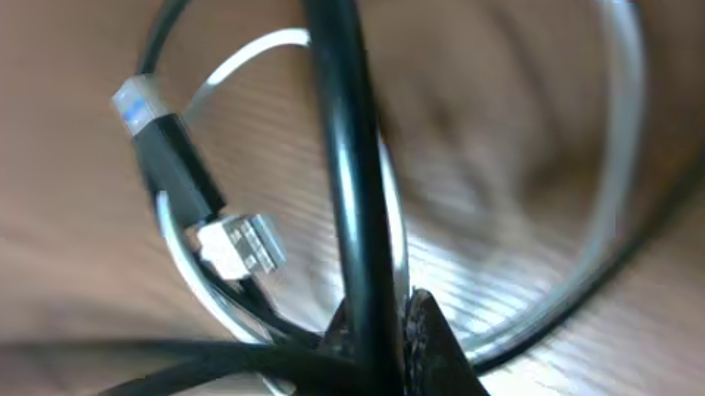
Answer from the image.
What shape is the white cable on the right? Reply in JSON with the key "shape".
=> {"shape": "curved"}
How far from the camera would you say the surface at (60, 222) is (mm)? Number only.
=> 241
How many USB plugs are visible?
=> Two plugs
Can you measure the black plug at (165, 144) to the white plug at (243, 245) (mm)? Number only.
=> 33
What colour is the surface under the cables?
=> The surface is brown.
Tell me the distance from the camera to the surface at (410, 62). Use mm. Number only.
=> 156
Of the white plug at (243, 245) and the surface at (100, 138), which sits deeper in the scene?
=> surface at (100, 138)
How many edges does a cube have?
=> A cube has twelve edges.
